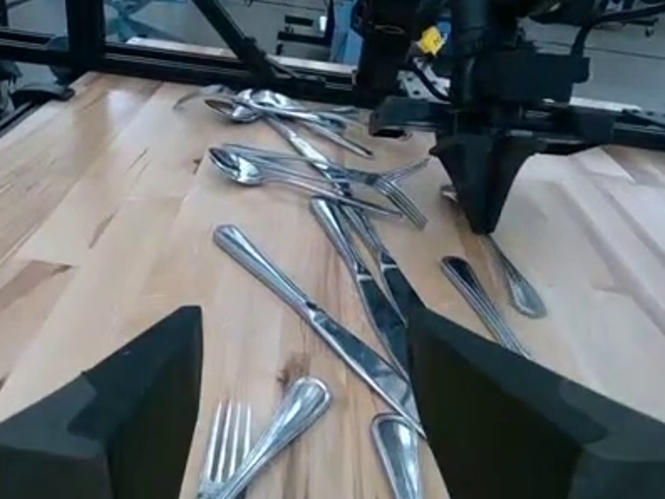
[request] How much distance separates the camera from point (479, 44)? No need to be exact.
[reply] ~42 centimeters
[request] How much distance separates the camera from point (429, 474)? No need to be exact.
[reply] ~25 centimeters
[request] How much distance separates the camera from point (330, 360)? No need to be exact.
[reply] ~30 centimeters
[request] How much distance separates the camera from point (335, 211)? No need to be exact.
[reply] ~43 centimeters
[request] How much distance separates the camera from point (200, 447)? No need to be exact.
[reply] ~24 centimeters
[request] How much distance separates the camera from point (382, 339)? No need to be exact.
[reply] ~32 centimeters
